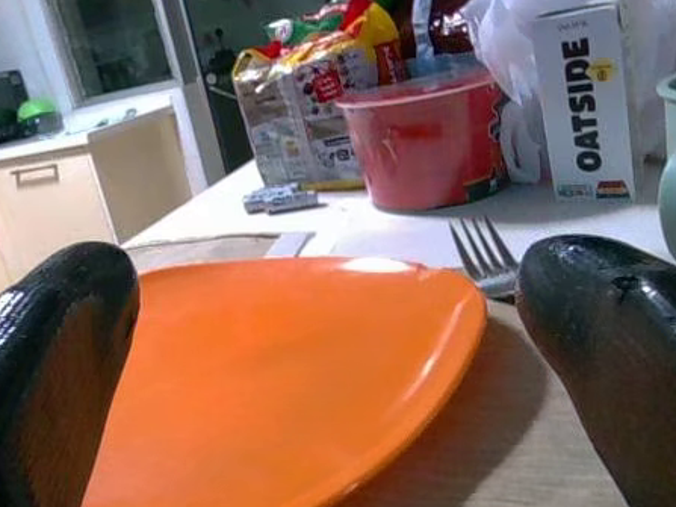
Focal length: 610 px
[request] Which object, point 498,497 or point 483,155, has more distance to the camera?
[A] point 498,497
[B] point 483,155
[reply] [B] point 483,155
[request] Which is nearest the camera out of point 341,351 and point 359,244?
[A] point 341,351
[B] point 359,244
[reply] [A] point 341,351
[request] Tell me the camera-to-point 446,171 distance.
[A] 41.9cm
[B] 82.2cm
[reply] [A] 41.9cm
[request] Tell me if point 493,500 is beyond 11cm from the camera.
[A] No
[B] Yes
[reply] [B] Yes
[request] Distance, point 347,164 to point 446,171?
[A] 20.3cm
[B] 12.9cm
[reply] [B] 12.9cm
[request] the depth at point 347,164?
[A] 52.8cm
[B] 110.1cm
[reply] [A] 52.8cm
